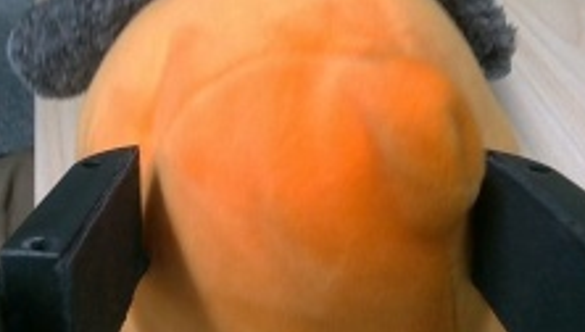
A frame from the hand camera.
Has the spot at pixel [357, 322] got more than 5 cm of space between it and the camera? yes
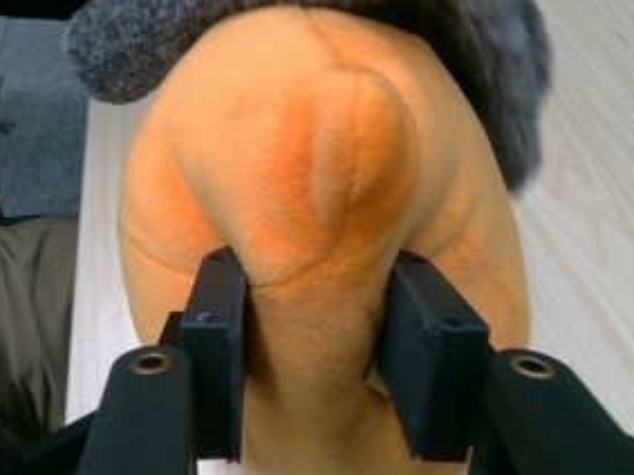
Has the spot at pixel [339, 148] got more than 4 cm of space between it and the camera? yes
